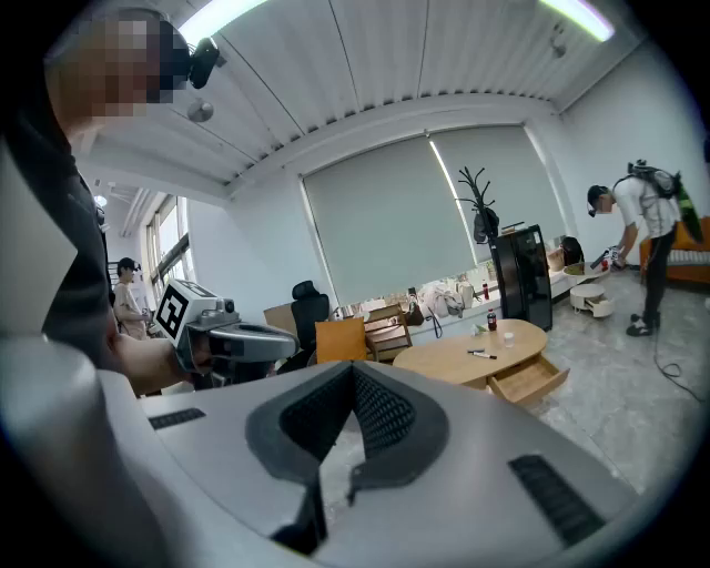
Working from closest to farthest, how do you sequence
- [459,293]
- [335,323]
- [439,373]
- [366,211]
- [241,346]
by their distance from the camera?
[241,346]
[439,373]
[335,323]
[459,293]
[366,211]

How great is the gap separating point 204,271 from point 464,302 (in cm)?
383.4

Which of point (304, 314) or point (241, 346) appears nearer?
point (241, 346)

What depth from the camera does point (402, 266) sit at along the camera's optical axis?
193.0 centimetres

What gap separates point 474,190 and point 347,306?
6.584 ft

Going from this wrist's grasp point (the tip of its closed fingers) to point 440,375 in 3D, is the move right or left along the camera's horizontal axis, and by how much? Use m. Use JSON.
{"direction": "right", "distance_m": 0.475}

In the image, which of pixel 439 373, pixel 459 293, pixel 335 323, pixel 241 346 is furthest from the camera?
pixel 459 293

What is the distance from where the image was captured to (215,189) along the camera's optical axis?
176.1 centimetres

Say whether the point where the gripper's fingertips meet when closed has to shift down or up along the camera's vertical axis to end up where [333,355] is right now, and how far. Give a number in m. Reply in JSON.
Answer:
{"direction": "down", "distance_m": 0.496}

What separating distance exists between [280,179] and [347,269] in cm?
148.3

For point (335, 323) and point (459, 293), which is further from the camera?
point (459, 293)

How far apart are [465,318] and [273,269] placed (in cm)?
236.3

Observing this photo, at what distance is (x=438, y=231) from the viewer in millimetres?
1813

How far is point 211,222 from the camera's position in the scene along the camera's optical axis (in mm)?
2148

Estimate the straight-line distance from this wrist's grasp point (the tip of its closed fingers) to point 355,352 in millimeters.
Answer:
1132

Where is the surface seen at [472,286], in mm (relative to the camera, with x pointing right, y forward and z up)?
(1266, 1606, -72)

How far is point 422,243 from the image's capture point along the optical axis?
6.109 feet

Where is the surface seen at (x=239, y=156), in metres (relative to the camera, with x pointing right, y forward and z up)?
(-1.481, 1.570, 1.564)

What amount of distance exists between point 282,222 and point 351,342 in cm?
164.1

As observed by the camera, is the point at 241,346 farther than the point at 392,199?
No

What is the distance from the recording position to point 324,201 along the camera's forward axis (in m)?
2.013

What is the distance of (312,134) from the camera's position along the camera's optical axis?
163.2 cm

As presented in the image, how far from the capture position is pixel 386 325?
1.842 metres

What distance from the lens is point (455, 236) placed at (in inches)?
70.22

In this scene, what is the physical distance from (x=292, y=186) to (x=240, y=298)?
5.652 ft

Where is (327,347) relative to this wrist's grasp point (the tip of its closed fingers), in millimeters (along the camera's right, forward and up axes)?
(-201, 1073, -450)

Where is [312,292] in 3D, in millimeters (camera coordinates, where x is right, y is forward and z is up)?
(-475, 1781, -133)
